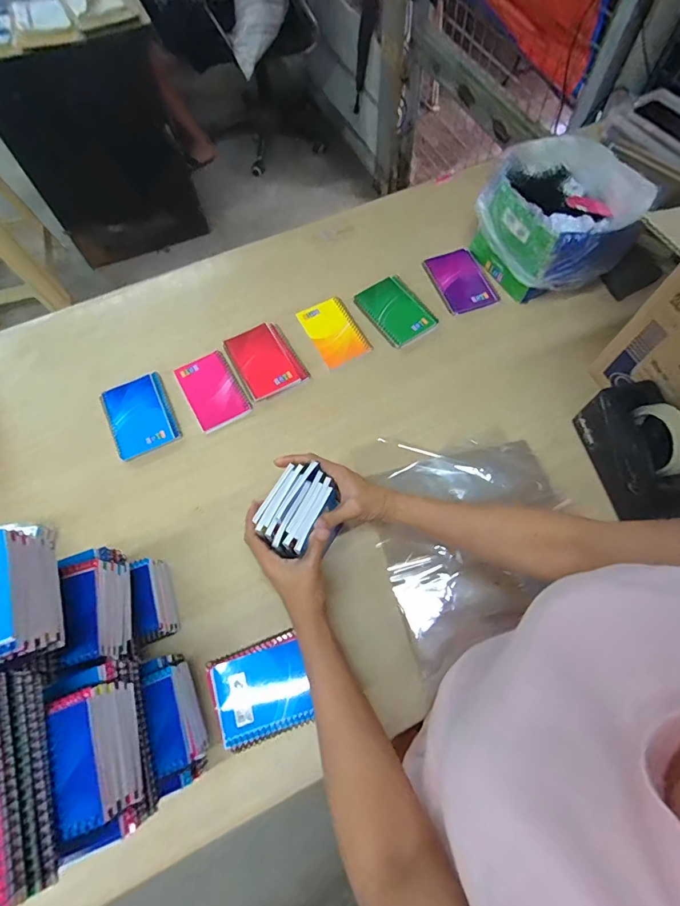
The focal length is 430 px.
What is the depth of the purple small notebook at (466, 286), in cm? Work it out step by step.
Edge pixels: (444, 254), (477, 310)
Real size ≈ 11.6 cm
Size in pixels = √((477 − 444)² + (310 − 254)²) = 65 px
Depth = focal length × real size ÷ size in pixels = 430 × 11.6 ÷ 65 = 76.7 cm
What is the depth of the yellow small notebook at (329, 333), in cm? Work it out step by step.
Edge pixels: (316, 304), (351, 360)
Real size ≈ 11.2 cm
Size in pixels = √((351 − 316)² + (360 − 304)²) = 66 px
Depth = focal length × real size ÷ size in pixels = 430 × 11.2 ÷ 66 = 73.0 cm
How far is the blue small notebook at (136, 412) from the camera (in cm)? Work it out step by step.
Edge pixels: (127, 382), (153, 450)
Real size ≈ 11.3 cm
Size in pixels = √((153 − 127)² + (450 − 382)²) = 73 px
Depth = focal length × real size ÷ size in pixels = 430 × 11.3 ÷ 73 = 66.6 cm
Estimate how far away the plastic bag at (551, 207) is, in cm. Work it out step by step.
Edge pixels: (612, 151), (503, 288)
Real size ≈ 29.6 cm
Size in pixels = √((612 − 503)² + (288 − 151)²) = 175 px
Depth = focal length × real size ÷ size in pixels = 430 × 29.6 ÷ 175 = 72.7 cm
